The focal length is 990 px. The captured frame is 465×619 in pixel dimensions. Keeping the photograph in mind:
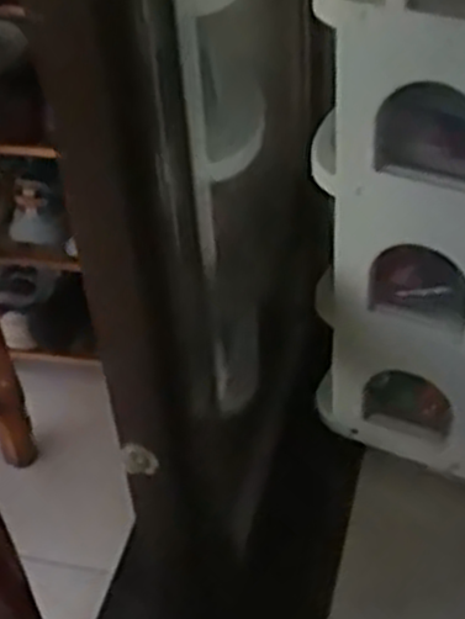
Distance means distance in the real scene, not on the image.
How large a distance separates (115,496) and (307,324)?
0.349m

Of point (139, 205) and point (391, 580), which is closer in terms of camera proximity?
point (139, 205)

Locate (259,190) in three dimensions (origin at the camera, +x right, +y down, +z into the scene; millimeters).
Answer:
(37, -158, 1327)

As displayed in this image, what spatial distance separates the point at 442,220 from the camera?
1.054 meters

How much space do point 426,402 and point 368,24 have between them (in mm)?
540

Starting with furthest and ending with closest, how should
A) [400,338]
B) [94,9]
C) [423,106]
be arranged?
[400,338] → [423,106] → [94,9]

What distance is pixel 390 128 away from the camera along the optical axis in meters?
1.014

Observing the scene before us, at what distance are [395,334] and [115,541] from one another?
0.478 meters

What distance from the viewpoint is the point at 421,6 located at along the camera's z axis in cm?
92.3

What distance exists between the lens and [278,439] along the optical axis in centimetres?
133.7

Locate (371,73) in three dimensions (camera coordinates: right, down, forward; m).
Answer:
(0.136, -0.230, 0.974)

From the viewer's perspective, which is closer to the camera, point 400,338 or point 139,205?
point 139,205

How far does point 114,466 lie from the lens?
1.343 m

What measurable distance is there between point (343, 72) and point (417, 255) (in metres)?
0.236

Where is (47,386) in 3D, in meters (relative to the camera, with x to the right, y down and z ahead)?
(-0.258, 0.109, 1.385)

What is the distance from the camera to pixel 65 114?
69.9 centimetres

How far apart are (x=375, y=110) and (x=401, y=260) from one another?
208 mm

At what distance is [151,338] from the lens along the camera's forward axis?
767 mm

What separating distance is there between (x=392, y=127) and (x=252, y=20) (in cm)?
30.0

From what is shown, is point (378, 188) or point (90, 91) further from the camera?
point (378, 188)

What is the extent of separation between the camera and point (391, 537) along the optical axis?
130.1cm

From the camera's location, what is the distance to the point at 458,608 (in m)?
1.271

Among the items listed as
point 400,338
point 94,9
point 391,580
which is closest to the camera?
point 94,9
